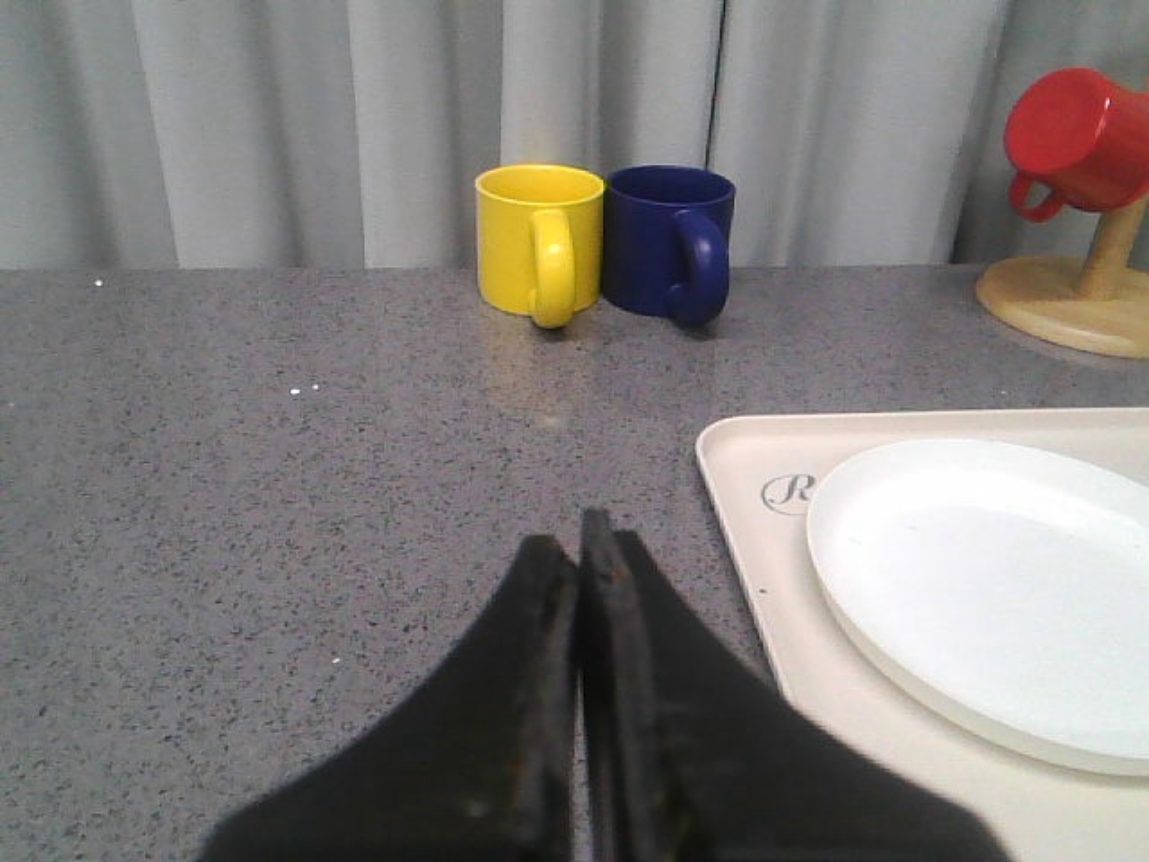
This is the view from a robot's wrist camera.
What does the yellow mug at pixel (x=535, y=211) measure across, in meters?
I'd say 0.083 m.
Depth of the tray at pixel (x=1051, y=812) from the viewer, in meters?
Depth: 0.287 m.
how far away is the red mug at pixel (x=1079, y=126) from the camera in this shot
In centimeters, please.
The red mug at pixel (x=1079, y=126) sits about 51.0 cm away.
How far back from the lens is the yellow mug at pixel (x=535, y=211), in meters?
0.559 m or so.
